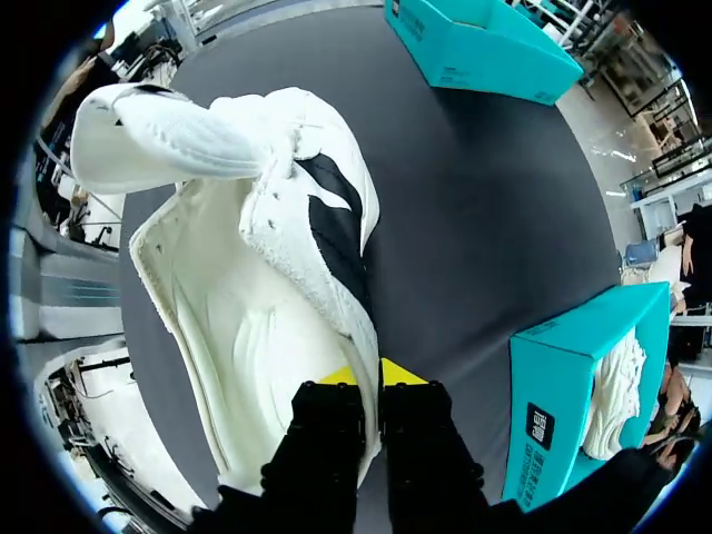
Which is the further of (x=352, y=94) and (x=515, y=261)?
(x=352, y=94)

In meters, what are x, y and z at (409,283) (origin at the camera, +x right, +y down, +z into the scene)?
(0.041, 0.010, 0.259)

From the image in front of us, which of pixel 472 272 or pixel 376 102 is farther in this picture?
pixel 376 102

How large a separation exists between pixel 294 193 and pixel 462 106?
1.154 feet

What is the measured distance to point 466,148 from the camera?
0.903 feet

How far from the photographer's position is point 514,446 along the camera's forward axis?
22.5cm

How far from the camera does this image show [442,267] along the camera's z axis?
261 mm

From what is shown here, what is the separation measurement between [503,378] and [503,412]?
0.055 m

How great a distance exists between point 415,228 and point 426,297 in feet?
0.262

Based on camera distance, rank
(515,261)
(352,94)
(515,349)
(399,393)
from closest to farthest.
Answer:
(399,393), (515,349), (515,261), (352,94)

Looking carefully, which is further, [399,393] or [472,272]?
[472,272]

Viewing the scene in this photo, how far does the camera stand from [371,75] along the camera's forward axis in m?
0.288

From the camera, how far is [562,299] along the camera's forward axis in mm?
258

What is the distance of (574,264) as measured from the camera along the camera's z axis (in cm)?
26.3

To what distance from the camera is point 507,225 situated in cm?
26.6

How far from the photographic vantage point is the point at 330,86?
0.933 feet

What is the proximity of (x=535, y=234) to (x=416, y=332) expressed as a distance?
214mm

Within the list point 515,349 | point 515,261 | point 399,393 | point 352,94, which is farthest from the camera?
point 352,94

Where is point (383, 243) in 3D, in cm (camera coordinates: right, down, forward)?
(1.1, -3.5, 26.2)

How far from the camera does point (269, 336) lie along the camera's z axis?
0.517ft

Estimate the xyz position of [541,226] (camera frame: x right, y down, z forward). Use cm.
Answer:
(23.9, -6.8, 26.7)

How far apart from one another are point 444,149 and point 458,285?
0.182 metres

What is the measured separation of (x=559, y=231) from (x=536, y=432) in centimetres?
28.1
